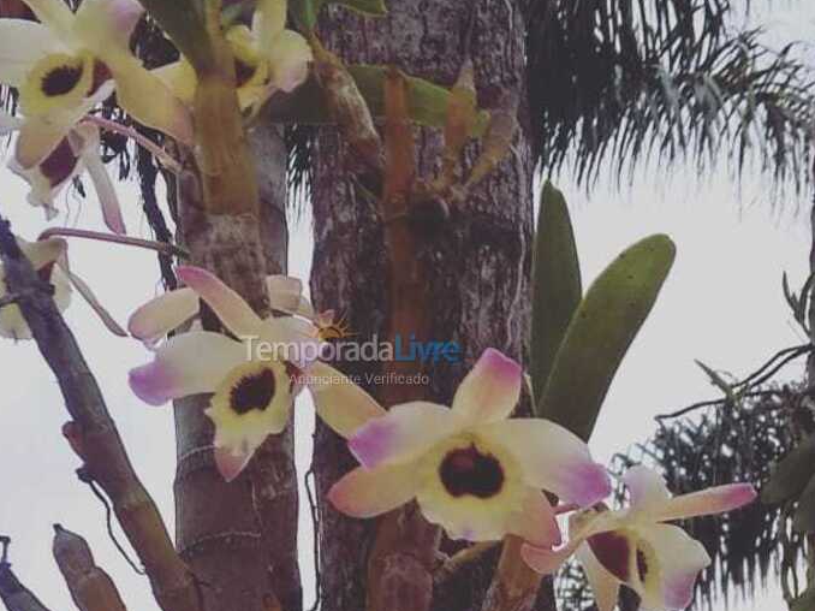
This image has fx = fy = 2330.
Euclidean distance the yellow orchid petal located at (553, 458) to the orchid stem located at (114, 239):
0.166m
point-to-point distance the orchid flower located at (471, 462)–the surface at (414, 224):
0.073m
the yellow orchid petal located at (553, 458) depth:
0.584m
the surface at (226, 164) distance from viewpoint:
0.629m
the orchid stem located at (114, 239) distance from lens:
0.682m
